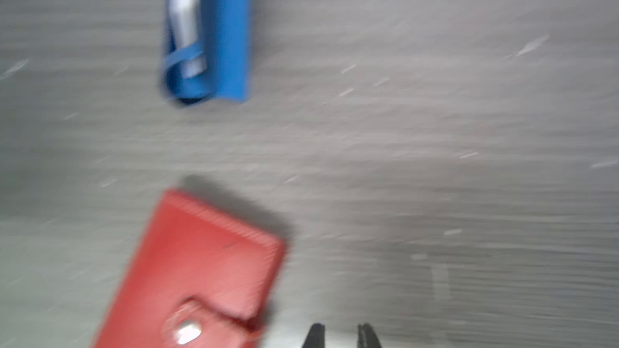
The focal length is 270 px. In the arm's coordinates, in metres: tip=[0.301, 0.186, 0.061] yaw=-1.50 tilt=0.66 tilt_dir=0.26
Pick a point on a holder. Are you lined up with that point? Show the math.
Holder: at (184, 307)
Spot straight below the gripper: (355, 302)
Error right in the image ≈ -0.085 m
Error up in the image ≈ -0.001 m
Image right, in the arm's axes = (cos(yaw), sin(yaw)) = (cos(-1.50), sin(-1.50)) = (0.071, -0.997)
Image up, in the arm's axes = (-sin(yaw), cos(yaw)) = (0.997, 0.071)
Move = error right · image right + error up · image up = -0.085 · (0.071, -0.997) + (-0.001) · (0.997, 0.071) = (-0.007, 0.085) m
Goal = tip + move = (0.301, 0.186) + (-0.007, 0.085) = (0.294, 0.271) m
Distance to move = √((-0.007)² + 0.085²) = 0.085 m
Lined up (within 0.02 m)? 0.085 ≥ 0.02, so no
